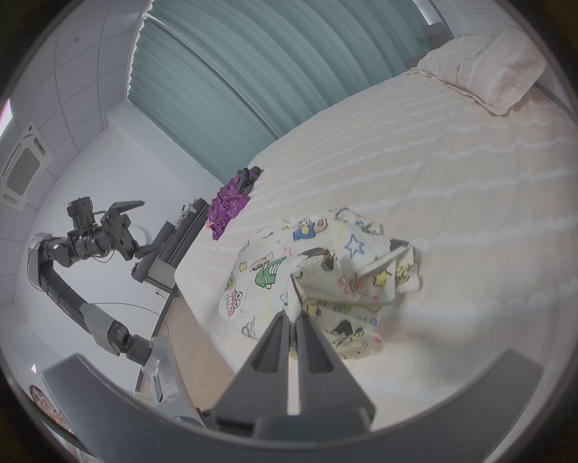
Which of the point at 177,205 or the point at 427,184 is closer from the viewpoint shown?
the point at 427,184

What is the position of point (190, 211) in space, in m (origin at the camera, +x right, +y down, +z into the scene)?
(-1.580, -0.324, 2.247)

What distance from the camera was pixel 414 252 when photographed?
0.143 metres

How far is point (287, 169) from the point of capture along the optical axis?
596 mm

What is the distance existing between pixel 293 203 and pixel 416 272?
1.032 feet

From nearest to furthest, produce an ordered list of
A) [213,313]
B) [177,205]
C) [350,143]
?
[213,313] → [350,143] → [177,205]

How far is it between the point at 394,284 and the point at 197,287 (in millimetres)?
593

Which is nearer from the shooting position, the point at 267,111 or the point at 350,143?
the point at 350,143

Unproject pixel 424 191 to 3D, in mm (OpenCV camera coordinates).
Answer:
(191, -56, 170)

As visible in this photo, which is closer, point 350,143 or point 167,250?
point 350,143

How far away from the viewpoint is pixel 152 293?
1.867m

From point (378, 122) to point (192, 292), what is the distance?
855 millimetres

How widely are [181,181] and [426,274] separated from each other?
2919 millimetres

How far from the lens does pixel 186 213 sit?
2.234m

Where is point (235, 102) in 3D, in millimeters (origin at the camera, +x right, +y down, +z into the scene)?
(-573, -1387, 1326)

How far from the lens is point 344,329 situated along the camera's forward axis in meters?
0.112

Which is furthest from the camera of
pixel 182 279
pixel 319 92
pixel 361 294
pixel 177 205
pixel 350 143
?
pixel 177 205

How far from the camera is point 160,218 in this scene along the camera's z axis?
204.4 centimetres

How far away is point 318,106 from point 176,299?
10.739ft

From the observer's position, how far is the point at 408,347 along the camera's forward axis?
96 millimetres

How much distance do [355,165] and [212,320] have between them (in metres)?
0.491

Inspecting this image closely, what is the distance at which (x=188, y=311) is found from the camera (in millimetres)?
1628

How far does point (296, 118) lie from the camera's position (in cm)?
132.8
